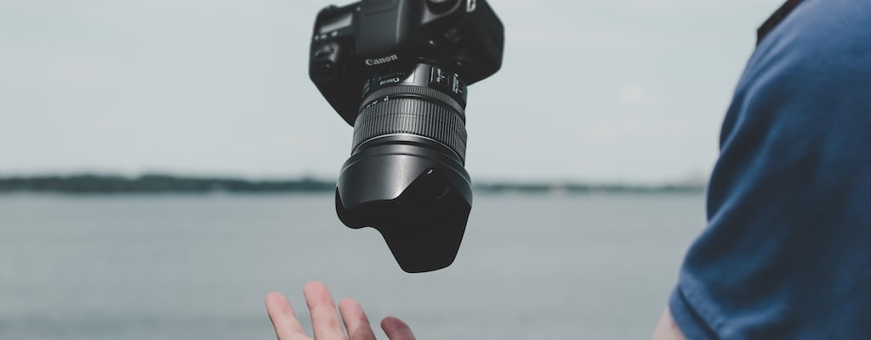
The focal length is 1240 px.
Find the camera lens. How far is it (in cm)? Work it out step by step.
Location: (409, 165)
Opposite edges: (409, 66), (411, 271)
Size in the image = sqrt((411 - 409)^2 + (271 - 66)^2) = 205 px
Real size: about 14.4 cm
Distance = focal length * real size / size in the image = 1240 * 14.4 / 205 = 87.1 cm
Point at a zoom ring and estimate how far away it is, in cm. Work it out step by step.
Location: (412, 122)
Opposite edges: (357, 117), (465, 127)
Size in the image = sqrt((465 - 357)^2 + (127 - 117)^2) = 108 px
Real size: about 7.9 cm
Distance = focal length * real size / size in the image = 1240 * 7.9 / 108 = 90.7 cm
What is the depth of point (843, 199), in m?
0.617
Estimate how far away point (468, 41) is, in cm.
93.6
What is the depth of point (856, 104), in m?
0.612
